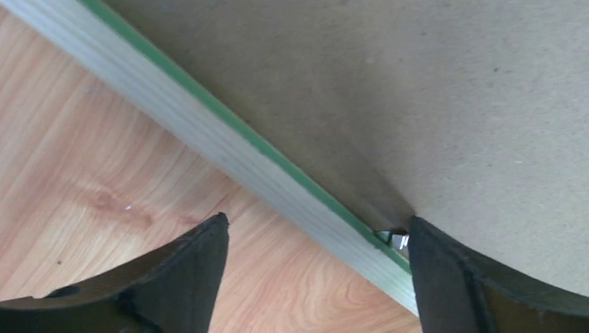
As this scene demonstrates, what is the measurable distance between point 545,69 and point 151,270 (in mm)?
130

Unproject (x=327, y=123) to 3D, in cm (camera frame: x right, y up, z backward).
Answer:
(1.2, 1.5, -12.6)

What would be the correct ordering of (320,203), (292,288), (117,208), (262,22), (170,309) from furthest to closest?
(292,288), (117,208), (320,203), (262,22), (170,309)

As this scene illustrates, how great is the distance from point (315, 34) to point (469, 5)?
4.5 centimetres

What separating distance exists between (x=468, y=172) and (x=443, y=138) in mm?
20

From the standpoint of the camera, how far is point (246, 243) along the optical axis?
172mm

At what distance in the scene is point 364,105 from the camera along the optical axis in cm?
12.2

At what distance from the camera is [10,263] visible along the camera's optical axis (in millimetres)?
182

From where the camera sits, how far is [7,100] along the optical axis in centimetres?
13.7

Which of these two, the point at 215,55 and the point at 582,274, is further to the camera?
the point at 582,274

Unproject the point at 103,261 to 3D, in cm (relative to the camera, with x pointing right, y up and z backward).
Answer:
(-9.2, -4.6, -18.0)

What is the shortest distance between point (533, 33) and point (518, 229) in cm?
8.6

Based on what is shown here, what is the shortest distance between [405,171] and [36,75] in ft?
0.442

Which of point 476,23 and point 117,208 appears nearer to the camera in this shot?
point 476,23

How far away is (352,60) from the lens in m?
0.114

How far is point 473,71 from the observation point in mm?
113

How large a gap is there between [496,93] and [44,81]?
6.08 inches

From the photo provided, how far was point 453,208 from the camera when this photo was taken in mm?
146

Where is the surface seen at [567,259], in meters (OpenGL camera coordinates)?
(0.130, -0.044, -0.161)

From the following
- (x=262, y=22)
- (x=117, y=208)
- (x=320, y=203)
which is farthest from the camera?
(x=117, y=208)

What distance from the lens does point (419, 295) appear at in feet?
0.404

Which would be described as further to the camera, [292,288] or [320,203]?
[292,288]

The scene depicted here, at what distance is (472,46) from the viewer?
0.109 m
